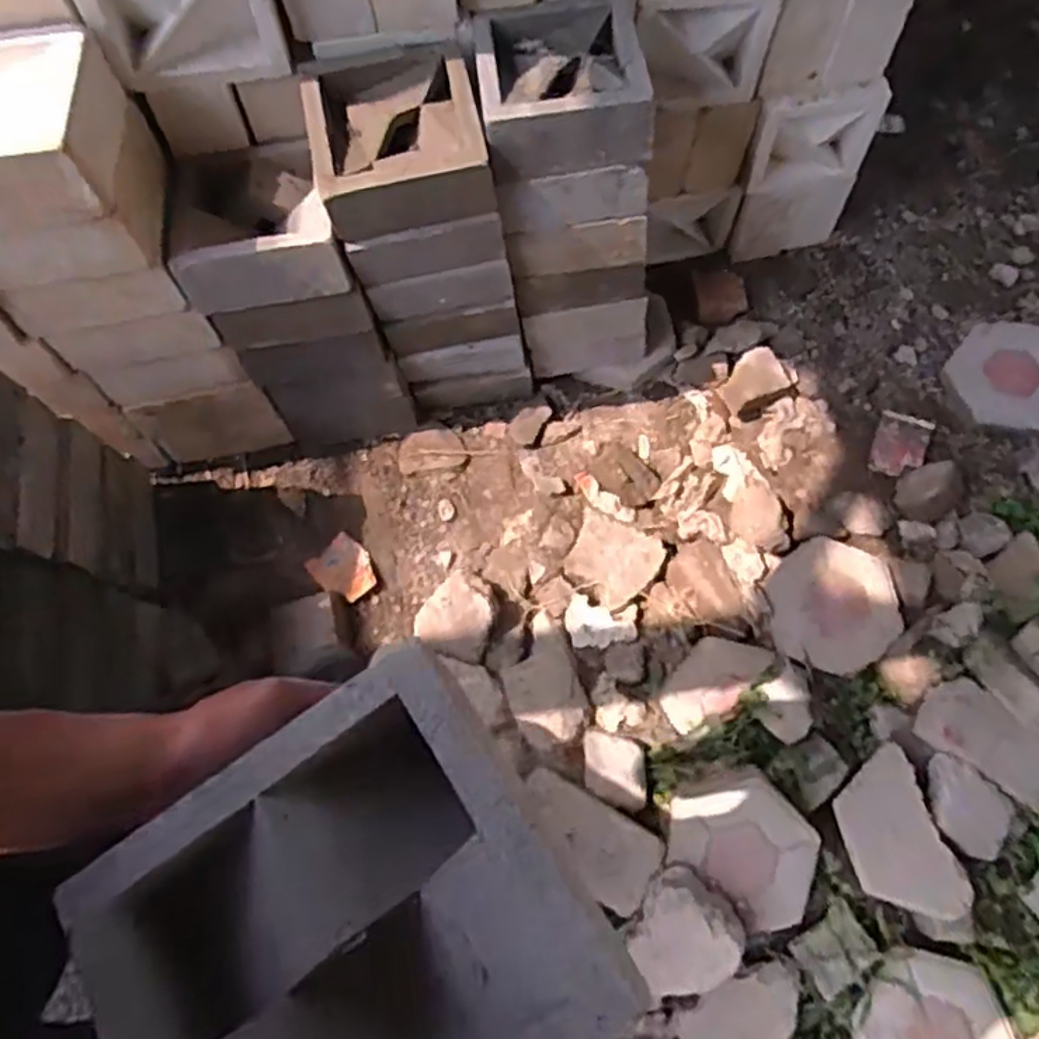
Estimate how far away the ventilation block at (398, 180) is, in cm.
102.2
